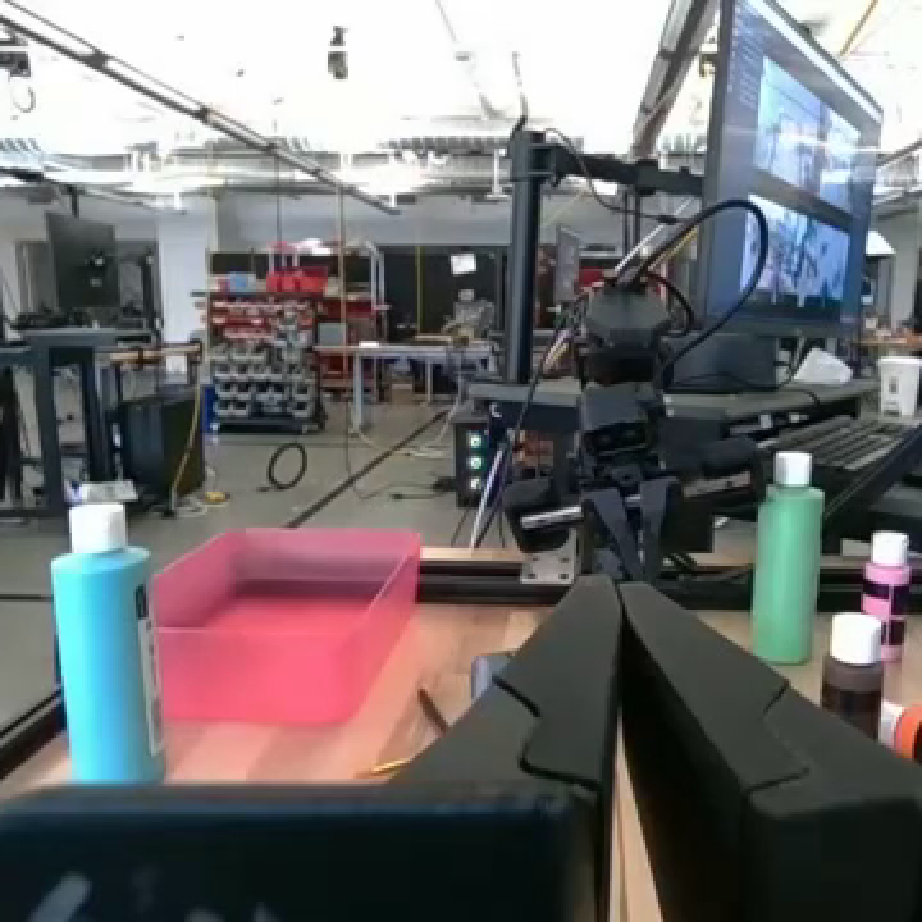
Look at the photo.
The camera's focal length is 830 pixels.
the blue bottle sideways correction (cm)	22.6 to the left
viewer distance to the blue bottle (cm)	40.6
